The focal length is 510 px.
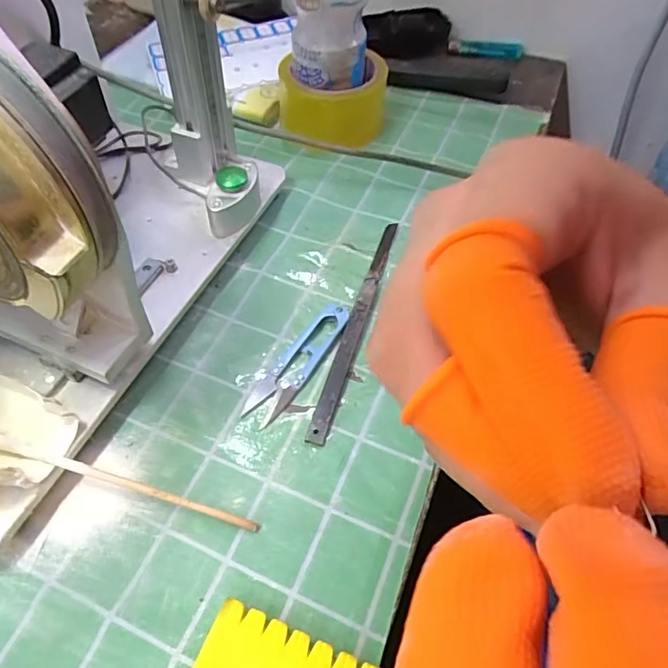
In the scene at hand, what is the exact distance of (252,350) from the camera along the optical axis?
342 mm

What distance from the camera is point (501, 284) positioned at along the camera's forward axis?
0.327 feet

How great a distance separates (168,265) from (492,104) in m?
0.36

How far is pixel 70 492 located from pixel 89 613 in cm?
6.7

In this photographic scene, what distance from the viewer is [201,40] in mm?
342

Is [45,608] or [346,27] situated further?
[346,27]

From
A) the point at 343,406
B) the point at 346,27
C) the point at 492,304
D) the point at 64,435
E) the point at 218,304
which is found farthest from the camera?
the point at 346,27

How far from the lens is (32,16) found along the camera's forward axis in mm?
340

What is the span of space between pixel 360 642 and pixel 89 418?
0.19 metres

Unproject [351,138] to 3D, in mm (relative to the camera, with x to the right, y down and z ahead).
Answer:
(14, -177, 483)

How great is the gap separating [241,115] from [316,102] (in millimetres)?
84

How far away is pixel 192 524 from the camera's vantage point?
0.876ft

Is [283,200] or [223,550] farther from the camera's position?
[283,200]

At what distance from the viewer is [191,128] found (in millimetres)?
385

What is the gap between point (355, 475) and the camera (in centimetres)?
28.9

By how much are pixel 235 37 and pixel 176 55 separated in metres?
0.25

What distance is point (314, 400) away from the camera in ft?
1.05

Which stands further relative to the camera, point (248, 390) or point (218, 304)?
point (218, 304)

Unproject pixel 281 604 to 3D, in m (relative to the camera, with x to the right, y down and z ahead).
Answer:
(-0.026, 0.136, 0.245)

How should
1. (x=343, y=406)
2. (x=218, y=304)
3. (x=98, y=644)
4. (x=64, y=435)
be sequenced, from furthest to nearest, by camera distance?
(x=218, y=304)
(x=343, y=406)
(x=64, y=435)
(x=98, y=644)

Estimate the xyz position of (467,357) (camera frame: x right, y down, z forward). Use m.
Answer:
(0.026, 0.005, 0.104)

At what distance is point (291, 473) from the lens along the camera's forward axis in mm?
288

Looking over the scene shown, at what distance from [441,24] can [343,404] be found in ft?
1.53
